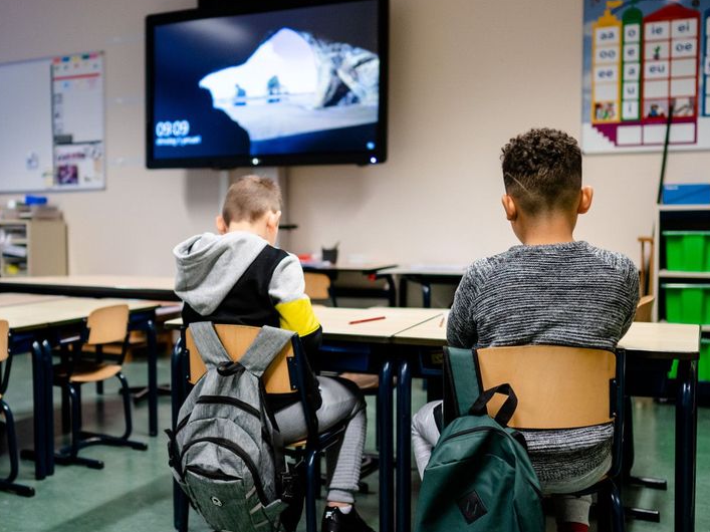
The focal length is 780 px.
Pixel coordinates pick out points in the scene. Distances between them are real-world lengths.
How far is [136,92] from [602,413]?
5.11 metres

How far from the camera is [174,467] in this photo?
6.58 ft

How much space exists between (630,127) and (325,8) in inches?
78.7

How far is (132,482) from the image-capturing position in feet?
9.52

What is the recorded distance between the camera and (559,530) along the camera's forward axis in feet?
6.41

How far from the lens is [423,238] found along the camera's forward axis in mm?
5179

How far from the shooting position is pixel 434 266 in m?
4.90

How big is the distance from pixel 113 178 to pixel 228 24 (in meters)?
1.62

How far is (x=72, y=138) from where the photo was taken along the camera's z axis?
6239mm

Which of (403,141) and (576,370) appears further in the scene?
(403,141)

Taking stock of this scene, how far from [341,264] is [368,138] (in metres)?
0.83

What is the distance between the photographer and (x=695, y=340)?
2.11 metres

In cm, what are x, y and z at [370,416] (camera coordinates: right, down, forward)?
(8, 77, 400)

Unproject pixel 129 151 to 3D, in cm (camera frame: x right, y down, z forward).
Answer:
(-177, -90, 604)

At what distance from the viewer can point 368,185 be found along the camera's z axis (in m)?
5.31

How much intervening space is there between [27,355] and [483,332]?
4.78 meters

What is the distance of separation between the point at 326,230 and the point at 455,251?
917 mm

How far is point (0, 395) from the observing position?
9.29 ft

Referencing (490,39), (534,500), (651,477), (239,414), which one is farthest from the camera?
(490,39)

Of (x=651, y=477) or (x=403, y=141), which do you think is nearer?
(x=651, y=477)

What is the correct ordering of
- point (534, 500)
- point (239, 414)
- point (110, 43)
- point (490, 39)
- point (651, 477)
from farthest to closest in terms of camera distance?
point (110, 43)
point (490, 39)
point (651, 477)
point (239, 414)
point (534, 500)

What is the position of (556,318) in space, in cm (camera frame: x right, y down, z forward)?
(42, 11, 164)
